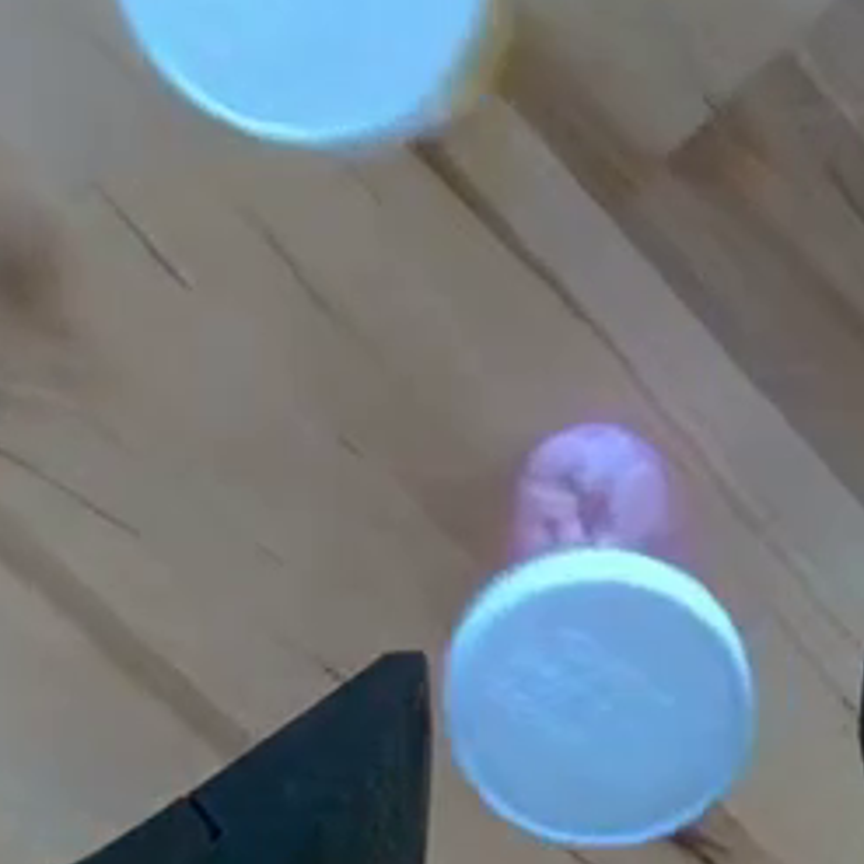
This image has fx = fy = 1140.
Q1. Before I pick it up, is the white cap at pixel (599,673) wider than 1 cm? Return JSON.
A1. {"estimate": true}

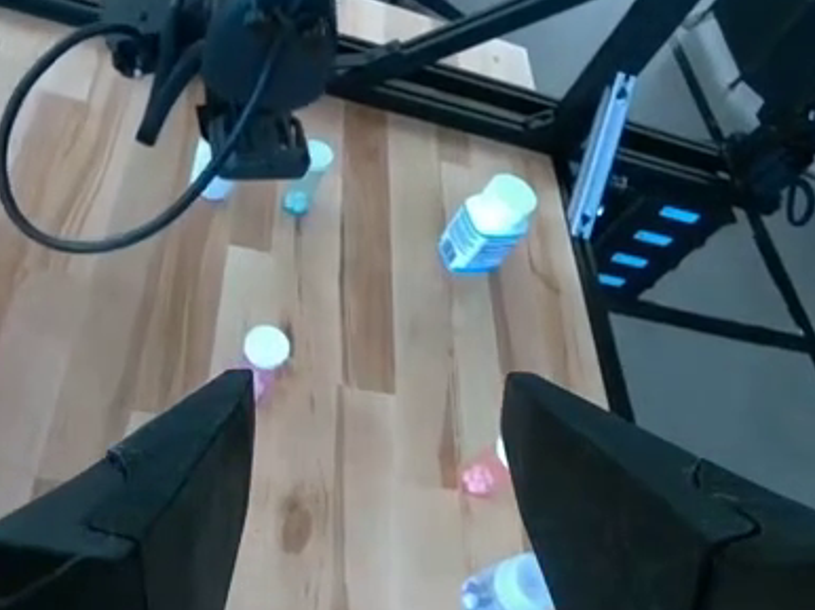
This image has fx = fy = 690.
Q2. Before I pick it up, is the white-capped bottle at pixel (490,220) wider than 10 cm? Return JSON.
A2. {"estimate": false}

